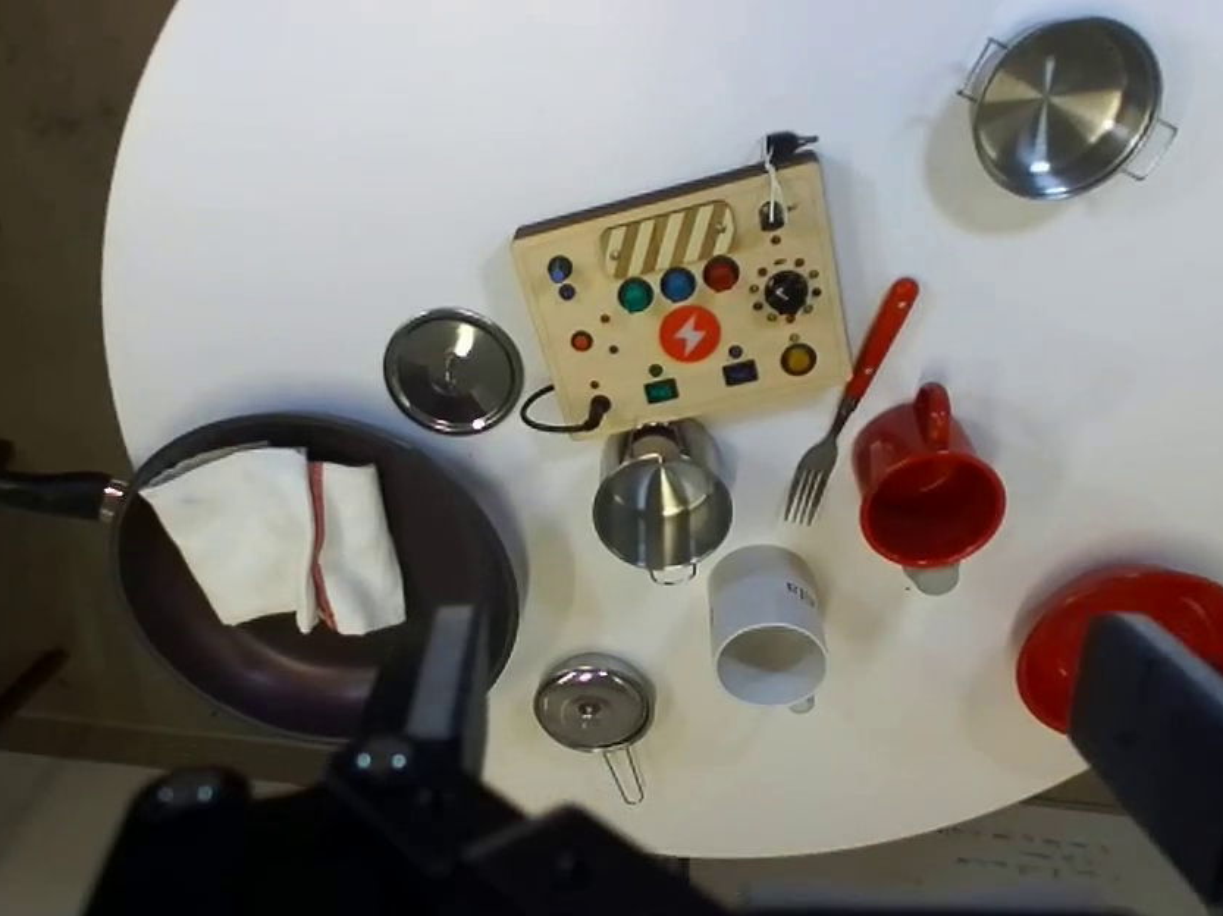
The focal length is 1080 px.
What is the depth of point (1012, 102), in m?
0.610
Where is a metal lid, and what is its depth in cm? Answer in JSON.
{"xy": [451, 361], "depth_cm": 76.0}
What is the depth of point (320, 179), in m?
0.701
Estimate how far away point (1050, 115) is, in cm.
61.3
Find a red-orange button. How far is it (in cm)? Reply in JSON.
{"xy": [686, 332], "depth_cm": 69.3}
